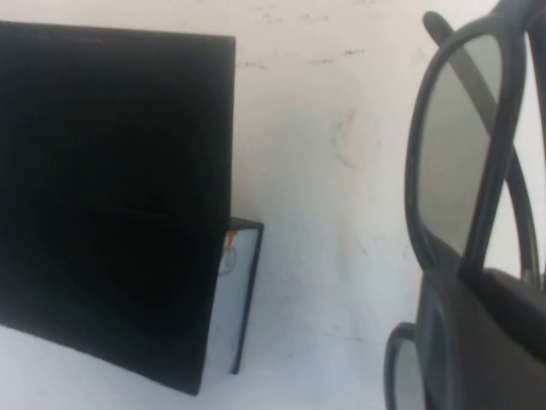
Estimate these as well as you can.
Q: I need the actual distance from point (x=514, y=244) to point (x=365, y=15), not the on-screen one.
A: 10.7 cm.
Q: Tell me the distance from the viewpoint to point (x=434, y=331).
A: 11.2 cm.
Q: From the camera, how far is point (x=211, y=169)?
A: 18.0 cm.
Q: Which is closest to the camera between point (x=365, y=15) and point (x=443, y=372)?
A: Point (x=443, y=372).
Q: Work out how far point (x=136, y=40) is from the camera's viewpoint.
A: 18.2 cm.
Q: Looking at this photo, what's the depth of point (x=70, y=151)?
A: 20.4 cm.
Q: Is point (x=514, y=244) more than 30 cm from where the picture was taken?
A: Nope.
